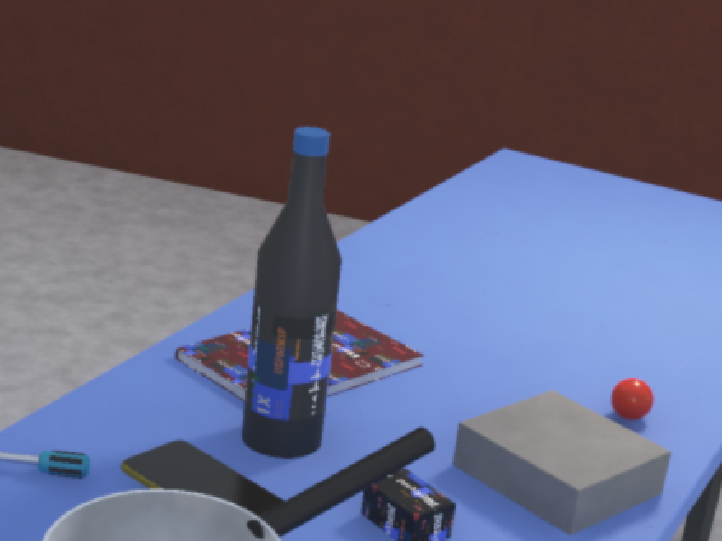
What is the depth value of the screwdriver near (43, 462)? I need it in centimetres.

I'd estimate 124 cm.

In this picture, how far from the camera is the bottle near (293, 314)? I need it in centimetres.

Maybe 127 cm.

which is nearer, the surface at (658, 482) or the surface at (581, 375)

Pretty sure it's the surface at (658, 482).

